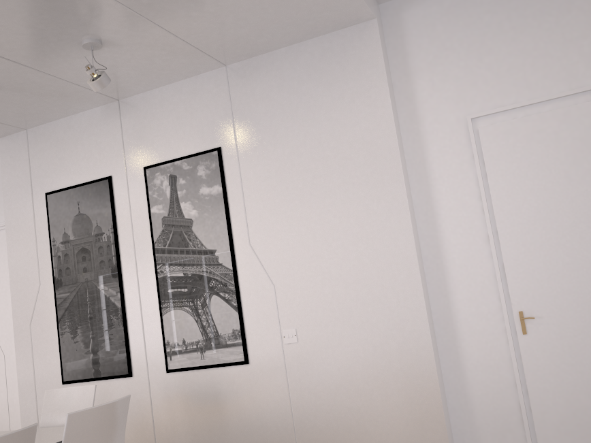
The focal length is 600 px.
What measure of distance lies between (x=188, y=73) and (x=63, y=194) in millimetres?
1697

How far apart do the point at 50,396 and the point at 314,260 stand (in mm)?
2178

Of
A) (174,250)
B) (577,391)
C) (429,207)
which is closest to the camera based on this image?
(577,391)

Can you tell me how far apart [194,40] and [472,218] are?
2.43 meters

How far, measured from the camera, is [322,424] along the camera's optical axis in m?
4.51

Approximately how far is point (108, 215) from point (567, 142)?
381cm

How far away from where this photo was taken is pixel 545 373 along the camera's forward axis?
4043 millimetres

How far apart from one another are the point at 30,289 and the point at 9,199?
0.93 meters

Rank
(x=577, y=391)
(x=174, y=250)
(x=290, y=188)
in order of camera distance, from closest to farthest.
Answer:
(x=577, y=391)
(x=290, y=188)
(x=174, y=250)

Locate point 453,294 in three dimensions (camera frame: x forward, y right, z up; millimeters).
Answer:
(4345, 1142, -527)

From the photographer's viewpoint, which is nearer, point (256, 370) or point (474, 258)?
point (474, 258)

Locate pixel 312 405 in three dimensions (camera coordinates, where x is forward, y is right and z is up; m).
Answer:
(4.55, 0.13, -1.39)

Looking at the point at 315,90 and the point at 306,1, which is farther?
the point at 315,90

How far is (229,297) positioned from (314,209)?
3.29 feet

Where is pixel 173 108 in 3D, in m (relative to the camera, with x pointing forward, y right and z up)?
(5.24, -1.06, 0.98)

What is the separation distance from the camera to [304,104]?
15.5 ft

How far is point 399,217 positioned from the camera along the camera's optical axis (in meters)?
4.38

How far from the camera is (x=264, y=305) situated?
477cm

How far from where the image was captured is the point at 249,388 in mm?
4778

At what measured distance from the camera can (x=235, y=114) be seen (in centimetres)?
499

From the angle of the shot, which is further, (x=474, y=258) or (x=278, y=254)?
(x=278, y=254)

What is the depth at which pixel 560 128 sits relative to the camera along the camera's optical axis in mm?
4101

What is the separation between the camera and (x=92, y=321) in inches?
214
